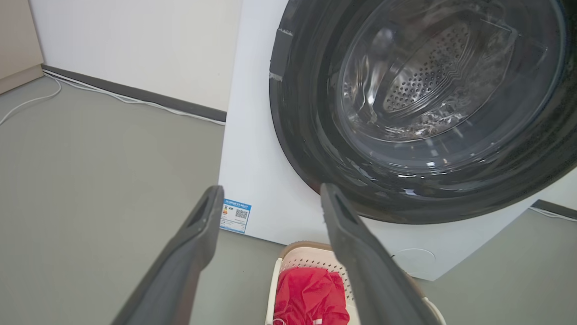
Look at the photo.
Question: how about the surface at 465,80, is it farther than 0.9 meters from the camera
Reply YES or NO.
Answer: NO

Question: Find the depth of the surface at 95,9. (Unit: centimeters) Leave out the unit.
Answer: 79.6

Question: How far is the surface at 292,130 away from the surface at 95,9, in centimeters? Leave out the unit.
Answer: 92.7

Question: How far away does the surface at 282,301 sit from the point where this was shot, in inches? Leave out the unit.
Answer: 18.4

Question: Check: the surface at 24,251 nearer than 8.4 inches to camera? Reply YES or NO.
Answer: NO

